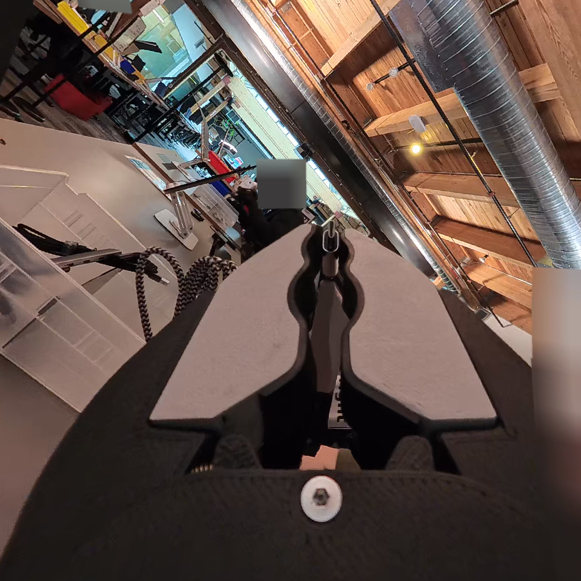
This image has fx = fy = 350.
Give the depth of the point at (397, 403) relative to the camera. Use cm.
6.7 centimetres

The point at (381, 285) and the point at (219, 215): how much farther off is the second one in cm?
200.7 centimetres

Tell me the distance between the point at (381, 285) and the point at (397, 403). Use cm.
3.6 centimetres

Determine whether the point at (160, 310) is positioned at a distance of less than 73 centimetres from the camera.
yes

Which is further into the scene, the point at (52, 522) or the point at (72, 379)?
the point at (72, 379)

